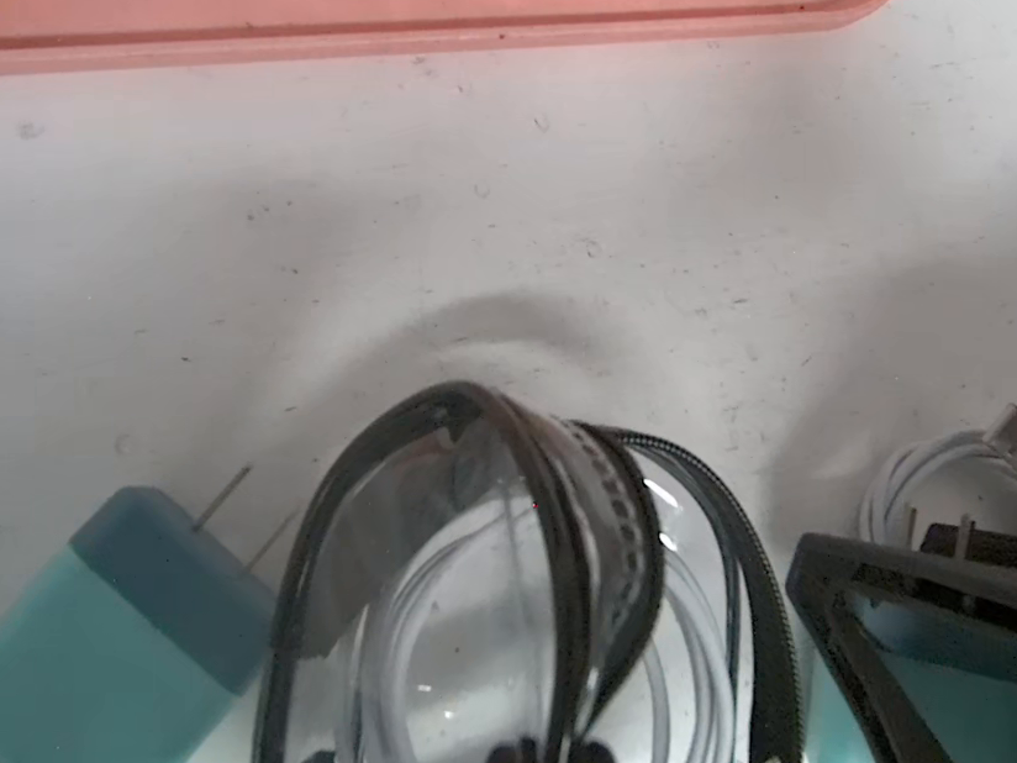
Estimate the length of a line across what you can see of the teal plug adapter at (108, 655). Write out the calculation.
True size ~ 3.9 cm
Opposite edges: (29, 589), (206, 737)
Size in pixels = sqrt((206 - 29)**2 + (737 - 589)**2) = 231 px
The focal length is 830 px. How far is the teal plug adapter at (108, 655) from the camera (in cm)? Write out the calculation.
Distance = focal length * true size / size in pixels = 830 * 3.9 / 231 = 14.0 cm
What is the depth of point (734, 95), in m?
0.234
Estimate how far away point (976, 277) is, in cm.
24.3
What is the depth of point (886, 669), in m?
0.172
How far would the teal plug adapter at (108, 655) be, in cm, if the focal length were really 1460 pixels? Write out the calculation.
Distance = focal length * true size / size in pixels = 1460 * 3.9 / 231 = 24.6 cm
